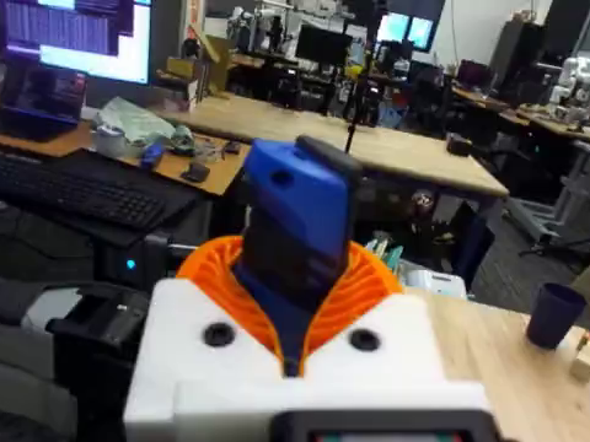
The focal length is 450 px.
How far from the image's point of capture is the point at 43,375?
0.37 metres

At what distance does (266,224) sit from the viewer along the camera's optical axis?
12.6cm

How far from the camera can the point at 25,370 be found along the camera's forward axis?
0.37 m

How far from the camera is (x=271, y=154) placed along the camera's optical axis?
123mm

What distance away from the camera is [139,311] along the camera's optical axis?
1.231ft

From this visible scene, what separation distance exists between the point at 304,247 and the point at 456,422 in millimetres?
62

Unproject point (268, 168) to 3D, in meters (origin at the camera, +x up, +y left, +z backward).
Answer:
(0.014, 0.007, -0.123)

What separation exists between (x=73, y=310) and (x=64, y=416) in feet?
0.31

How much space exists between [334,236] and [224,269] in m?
0.03

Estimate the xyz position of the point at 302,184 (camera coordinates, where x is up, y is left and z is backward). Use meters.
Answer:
(0.010, -0.002, -0.122)

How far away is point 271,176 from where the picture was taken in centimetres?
12.3

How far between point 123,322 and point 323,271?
0.29 m

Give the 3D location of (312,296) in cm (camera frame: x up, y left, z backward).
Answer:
(-2.1, -0.5, -12.7)

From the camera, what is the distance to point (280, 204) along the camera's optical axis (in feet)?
0.41

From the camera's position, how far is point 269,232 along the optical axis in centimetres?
12.6

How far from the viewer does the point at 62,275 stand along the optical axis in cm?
201.7
